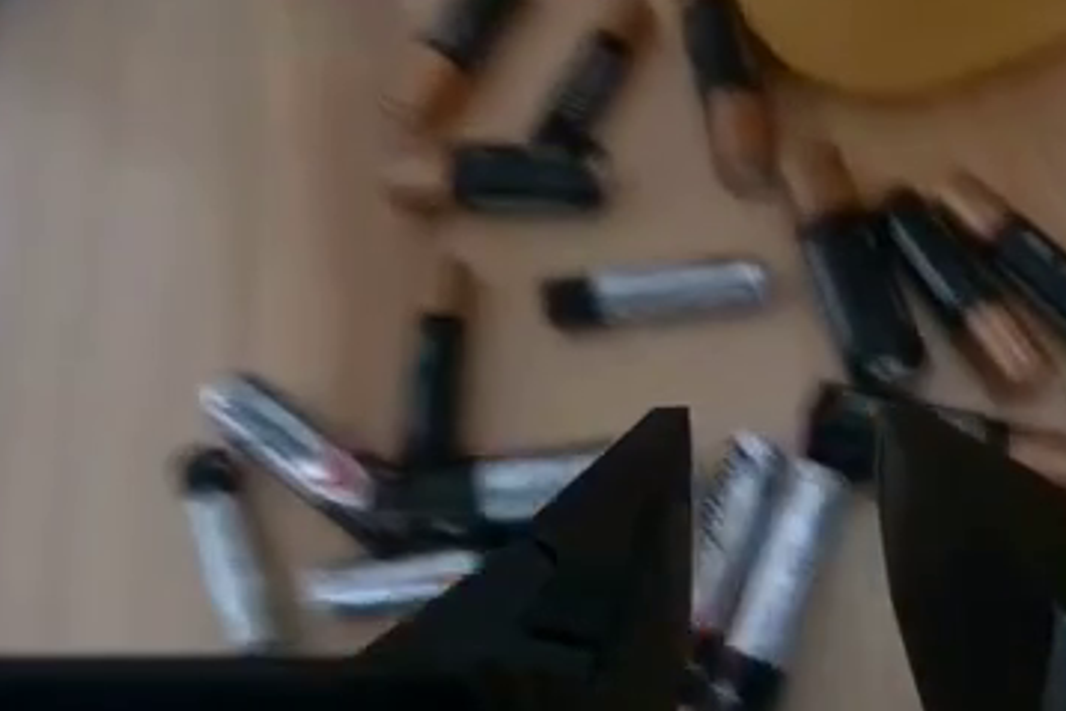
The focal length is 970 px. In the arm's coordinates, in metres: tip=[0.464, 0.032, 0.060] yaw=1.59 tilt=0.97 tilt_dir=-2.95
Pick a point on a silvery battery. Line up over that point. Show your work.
Silvery battery: at (766, 629)
Spot straight below the gripper: (828, 587)
Offset right in the picture ≈ -0.009 m
Offset up in the picture ≈ -0.007 m
Picture right, in the arm's axes = (cos(yaw), sin(yaw)) = (cos(1.59), sin(1.59)) = (-0.019, 1.000)
Picture up, in the arm's axes = (-sin(yaw), cos(yaw)) = (-1.000, -0.019)
Move = offset right * picture right + offset up * picture up = -0.009 * (-0.019, 1.000) + (-0.007) * (-1.000, -0.019) = (0.007, -0.009) m
Target = tip + move = (0.464, 0.032) + (0.007, -0.009) = (0.471, 0.023) m
Length of the move = sqrt(0.007^2 + (-0.009)^2) = 0.011 m
Lined up before the move (within 0.02 m)? 0.011 < 0.02, so yes
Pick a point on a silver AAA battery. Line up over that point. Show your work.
Silver AAA battery: at (713, 287)
Spot straight below the gripper: (828, 587)
Offset right in the picture ≈ -0.015 m
Offset up in the picture ≈ 0.055 m
Picture right, in the arm's axes = (cos(yaw), sin(yaw)) = (cos(1.59), sin(1.59)) = (-0.019, 1.000)
Picture up, in the arm's axes = (-sin(yaw), cos(yaw)) = (-1.000, -0.019)
Move = offset right * picture right + offset up * picture up = -0.015 * (-0.019, 1.000) + 0.055 * (-1.000, -0.019) = (-0.055, -0.016) m
Target = tip + move = (0.464, 0.032) + (-0.055, -0.016) = (0.409, 0.016) m
Length of the move = sqrt((-0.055)^2 + (-0.016)^2) = 0.057 m
Lined up before the move (within 0.02 m)? 0.057 >= 0.02, so no
